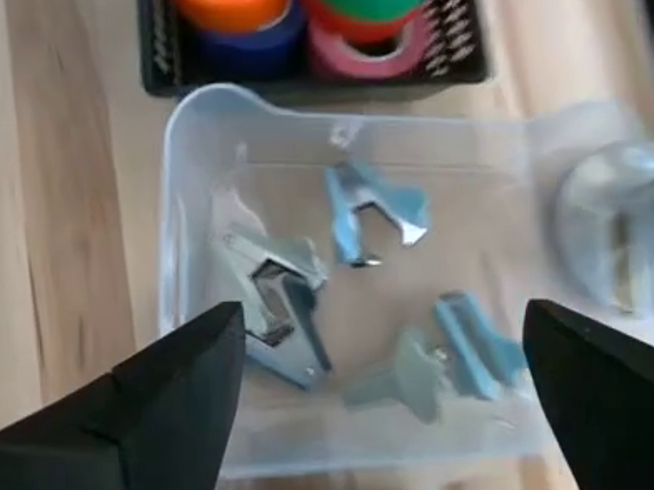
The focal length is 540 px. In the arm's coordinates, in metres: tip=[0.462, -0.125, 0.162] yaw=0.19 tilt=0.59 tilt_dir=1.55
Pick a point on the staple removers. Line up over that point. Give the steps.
Staple removers: at (274, 315)
Spot straight below the gripper: (323, 335)
Error right in the image ~ -0.024 m
Error up in the image ~ 0.009 m
Image right, in the arm's axes = (cos(yaw), sin(yaw)) = (cos(0.19), sin(0.19)) = (0.982, 0.189)
Image up, in the arm's axes = (-sin(yaw), cos(yaw)) = (-0.189, 0.982)
Move = error right * image right + error up * image up = -0.024 * (0.982, 0.189) + 0.009 * (-0.189, 0.982) = (-0.025, 0.004) m
Goal = tip + move = (0.462, -0.125) + (-0.025, 0.004) = (0.437, -0.121) m
Length of the move = sqrt((-0.025)**2 + 0.004**2) = 0.025 m
Lined up to begin with (within 0.02 m)? 0.025 >= 0.02, so no
